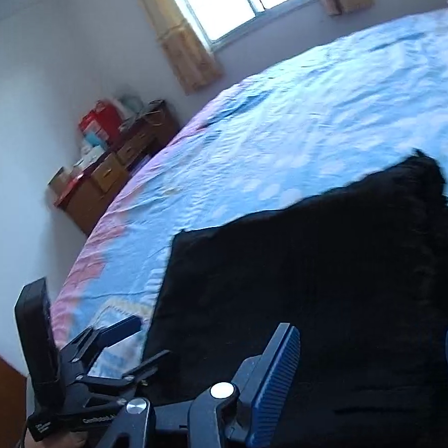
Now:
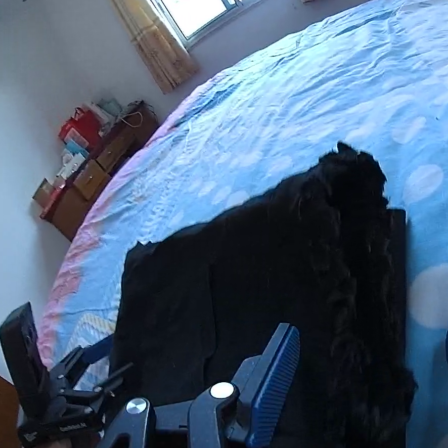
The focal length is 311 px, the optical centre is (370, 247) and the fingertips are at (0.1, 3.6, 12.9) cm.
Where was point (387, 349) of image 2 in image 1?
out of view
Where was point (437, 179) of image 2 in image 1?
out of view
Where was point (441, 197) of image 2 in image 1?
out of view
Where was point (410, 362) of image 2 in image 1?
out of view
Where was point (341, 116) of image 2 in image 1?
[386, 128]
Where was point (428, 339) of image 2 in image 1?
out of view
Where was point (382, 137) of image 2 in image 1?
[432, 150]
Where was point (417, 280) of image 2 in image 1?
out of view
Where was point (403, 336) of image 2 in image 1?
out of view
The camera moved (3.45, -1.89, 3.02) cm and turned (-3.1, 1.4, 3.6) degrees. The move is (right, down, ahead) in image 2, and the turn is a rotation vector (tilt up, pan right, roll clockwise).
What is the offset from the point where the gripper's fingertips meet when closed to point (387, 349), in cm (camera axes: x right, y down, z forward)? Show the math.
Same point in image 1: out of view, so can't triangulate
Depth by eye ≈ 10.9 cm
Right of the camera = (x − centre x) × depth ÷ focal length = (387 − 370) × 10.9 ÷ 311 = 0.6 cm
Down from the camera = (y − centre y) × depth ÷ focal length = (349 − 247) × 10.9 ÷ 311 = 3.6 cm
Offset = (right, down, depth) − fingertips = (0.6, 3.6, 10.9) − (0.1, 3.6, 12.9) = (0.5, 0.0, -2.0) cm
Between the fingers? yes
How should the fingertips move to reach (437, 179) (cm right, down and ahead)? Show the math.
Same point in image 1: out of view, so can't triangulate
Depth by eye ≈ 17.4 cm
Right of the camera ≈ 3.9 cm
Down from the camera ≈ -3.9 cm
Offset = (right, down, depth) − fingertips = (3.9, -3.9, 17.4) − (0.1, 3.6, 12.9) = (3.8, -7.5, 4.5) cm
Between the fingers? no
